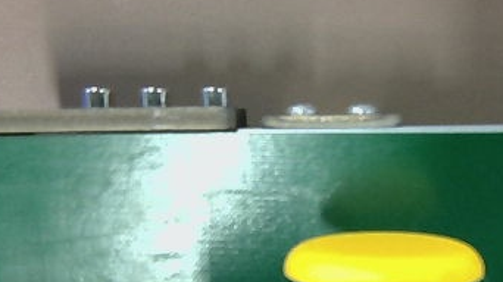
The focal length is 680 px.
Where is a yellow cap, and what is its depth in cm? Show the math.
Position in the image: (372, 275)
Opposite edges: (286, 276), (483, 276)
Apparent size = 483 - 286 = 197 px
True size ~ 4.2 cm
Distance = focal length * true size / apparent size = 680 * 4.2 / 197 = 14.5 cm
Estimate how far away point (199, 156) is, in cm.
16.8
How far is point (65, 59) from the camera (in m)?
0.227
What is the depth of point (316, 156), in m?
0.168
